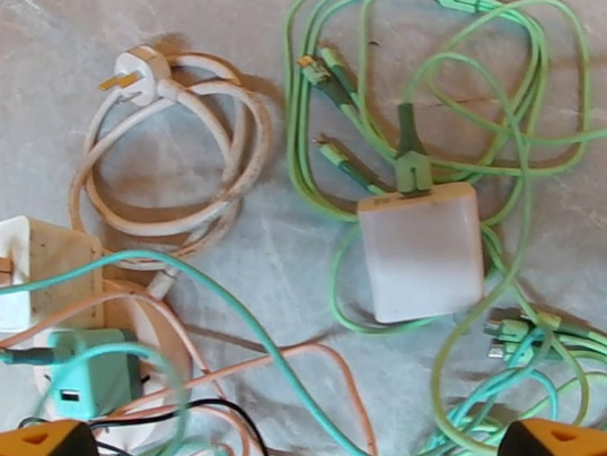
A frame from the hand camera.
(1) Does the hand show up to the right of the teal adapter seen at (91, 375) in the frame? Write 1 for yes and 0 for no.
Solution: 1
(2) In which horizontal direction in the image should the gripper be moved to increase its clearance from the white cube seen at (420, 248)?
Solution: Left.
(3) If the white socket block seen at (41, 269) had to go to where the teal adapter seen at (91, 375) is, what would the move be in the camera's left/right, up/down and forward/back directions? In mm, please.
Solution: 29 millimeters right; 45 millimeters down; 12 millimeters back.
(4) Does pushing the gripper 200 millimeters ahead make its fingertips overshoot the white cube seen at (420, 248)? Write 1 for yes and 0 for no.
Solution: 1
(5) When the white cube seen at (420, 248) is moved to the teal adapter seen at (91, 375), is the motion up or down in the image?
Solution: Down.
